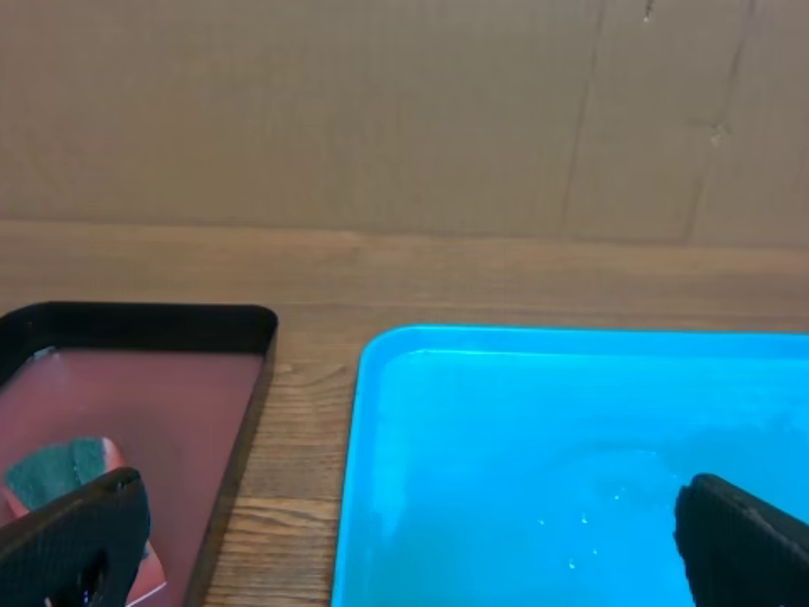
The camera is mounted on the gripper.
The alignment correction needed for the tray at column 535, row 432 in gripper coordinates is 3 inches to the right and 6 inches down.
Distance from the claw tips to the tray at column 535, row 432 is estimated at 10 inches.
